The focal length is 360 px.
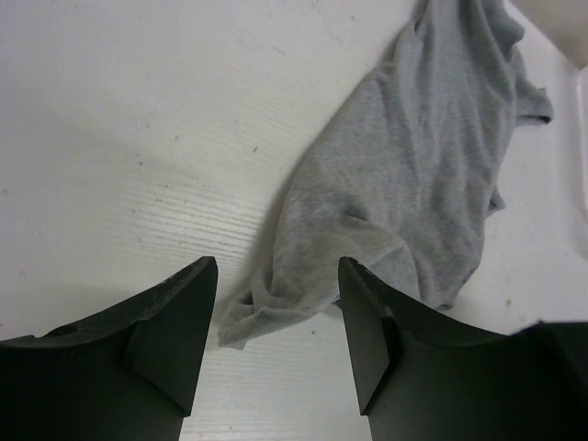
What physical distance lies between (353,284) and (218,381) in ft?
0.460

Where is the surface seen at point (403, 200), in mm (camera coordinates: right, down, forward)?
(105, -23, 324)

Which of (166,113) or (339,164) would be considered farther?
(339,164)

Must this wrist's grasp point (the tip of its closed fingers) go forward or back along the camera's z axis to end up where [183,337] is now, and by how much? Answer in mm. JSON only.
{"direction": "back", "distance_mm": 43}

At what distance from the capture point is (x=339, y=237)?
248 mm

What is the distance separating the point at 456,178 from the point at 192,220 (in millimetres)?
265

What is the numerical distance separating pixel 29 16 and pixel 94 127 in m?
0.066

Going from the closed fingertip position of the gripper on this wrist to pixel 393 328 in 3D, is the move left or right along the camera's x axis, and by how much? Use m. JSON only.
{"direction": "right", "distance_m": 0.027}

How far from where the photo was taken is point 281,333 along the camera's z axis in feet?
0.802

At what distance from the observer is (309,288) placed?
0.211m

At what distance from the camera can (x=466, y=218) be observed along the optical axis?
0.327m

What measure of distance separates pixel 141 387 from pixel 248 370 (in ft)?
0.531

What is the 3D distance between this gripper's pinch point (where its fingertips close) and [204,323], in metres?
0.037

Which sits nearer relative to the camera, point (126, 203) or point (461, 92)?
point (126, 203)

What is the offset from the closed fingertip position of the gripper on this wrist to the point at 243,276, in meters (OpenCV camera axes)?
(-0.024, 0.017, 0.087)

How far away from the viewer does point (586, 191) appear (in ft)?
1.781

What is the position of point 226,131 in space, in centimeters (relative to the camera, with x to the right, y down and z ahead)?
(-4.1, -6.4, 24.4)

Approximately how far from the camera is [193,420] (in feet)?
0.680

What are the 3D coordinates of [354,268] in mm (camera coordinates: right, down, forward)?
(23, 15, 125)

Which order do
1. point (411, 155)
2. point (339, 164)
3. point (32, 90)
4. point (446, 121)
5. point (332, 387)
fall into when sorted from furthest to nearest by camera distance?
1. point (446, 121)
2. point (411, 155)
3. point (339, 164)
4. point (332, 387)
5. point (32, 90)

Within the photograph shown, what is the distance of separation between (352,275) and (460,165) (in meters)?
0.300

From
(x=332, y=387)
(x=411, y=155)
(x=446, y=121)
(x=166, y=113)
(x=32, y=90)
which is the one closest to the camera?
(x=32, y=90)

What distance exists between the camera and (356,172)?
0.300 metres

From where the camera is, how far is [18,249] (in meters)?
0.176

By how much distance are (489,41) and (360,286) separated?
41.1cm

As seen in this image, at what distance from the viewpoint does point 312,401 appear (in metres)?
0.250

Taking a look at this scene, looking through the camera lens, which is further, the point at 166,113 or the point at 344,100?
the point at 344,100
